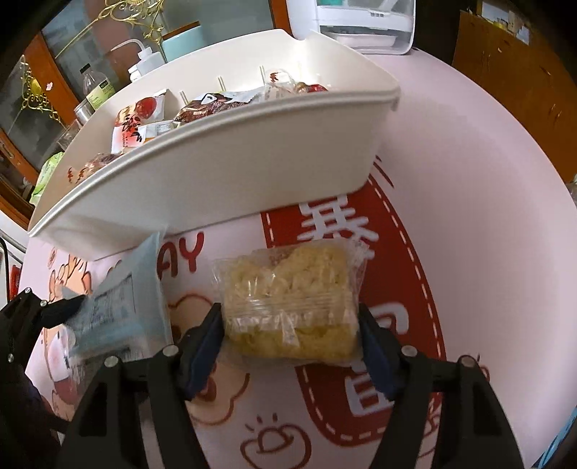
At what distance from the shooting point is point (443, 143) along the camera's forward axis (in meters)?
0.171

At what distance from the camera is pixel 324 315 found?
0.095 metres

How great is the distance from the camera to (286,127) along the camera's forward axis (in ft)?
0.287

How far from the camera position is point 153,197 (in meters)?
0.111

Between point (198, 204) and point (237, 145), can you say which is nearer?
point (237, 145)

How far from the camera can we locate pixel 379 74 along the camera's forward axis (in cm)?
8.7

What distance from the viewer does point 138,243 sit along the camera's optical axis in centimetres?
15.3

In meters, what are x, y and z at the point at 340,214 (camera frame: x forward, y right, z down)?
(0.149, 0.036, -0.024)

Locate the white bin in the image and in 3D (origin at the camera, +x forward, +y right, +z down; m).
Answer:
(230, 162), at (0.102, -0.029, -0.043)

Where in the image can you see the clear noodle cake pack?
[291, 307]

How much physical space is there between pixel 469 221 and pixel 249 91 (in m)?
0.222

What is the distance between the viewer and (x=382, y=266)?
130 millimetres

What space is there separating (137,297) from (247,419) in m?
0.098

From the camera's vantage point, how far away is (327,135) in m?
0.095

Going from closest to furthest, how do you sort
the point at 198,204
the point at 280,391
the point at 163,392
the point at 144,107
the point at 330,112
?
the point at 163,392
the point at 330,112
the point at 280,391
the point at 198,204
the point at 144,107

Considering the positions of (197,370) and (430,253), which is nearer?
(197,370)

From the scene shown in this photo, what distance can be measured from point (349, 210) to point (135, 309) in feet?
0.501

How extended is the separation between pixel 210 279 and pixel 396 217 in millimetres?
136

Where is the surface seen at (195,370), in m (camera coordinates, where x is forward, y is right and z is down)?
(0.068, -0.035, 0.046)
